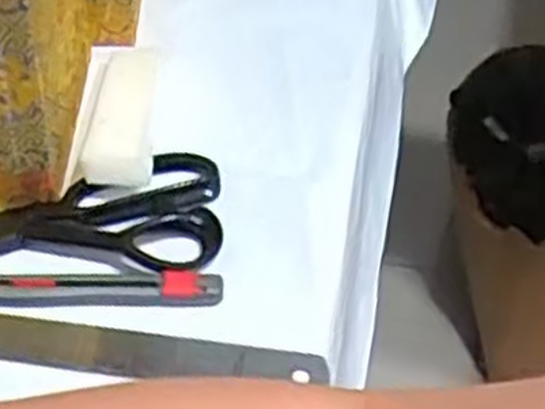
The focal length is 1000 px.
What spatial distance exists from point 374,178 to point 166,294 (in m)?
0.193

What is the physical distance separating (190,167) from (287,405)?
0.245m

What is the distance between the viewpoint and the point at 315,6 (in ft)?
2.244

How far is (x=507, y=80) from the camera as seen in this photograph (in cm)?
131.2

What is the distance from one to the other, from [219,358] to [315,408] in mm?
149

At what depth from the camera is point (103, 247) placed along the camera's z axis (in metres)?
0.517

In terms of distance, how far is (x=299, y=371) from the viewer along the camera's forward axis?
476 mm

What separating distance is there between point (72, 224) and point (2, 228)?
37 mm

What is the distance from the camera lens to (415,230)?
1.498 m

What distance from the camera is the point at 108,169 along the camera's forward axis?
0.547 metres

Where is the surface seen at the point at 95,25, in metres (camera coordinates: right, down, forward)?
(-0.115, -0.116, 0.639)

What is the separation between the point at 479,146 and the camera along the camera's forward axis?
1.369 meters

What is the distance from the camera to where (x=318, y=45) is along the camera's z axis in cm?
65.2

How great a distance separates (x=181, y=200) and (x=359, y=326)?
0.393ft

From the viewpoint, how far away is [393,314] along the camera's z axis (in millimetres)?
1478

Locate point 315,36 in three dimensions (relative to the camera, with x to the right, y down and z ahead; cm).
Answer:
(2.9, -11.1, 65.9)

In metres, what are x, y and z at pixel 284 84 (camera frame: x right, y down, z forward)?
(0.008, -0.076, 0.633)
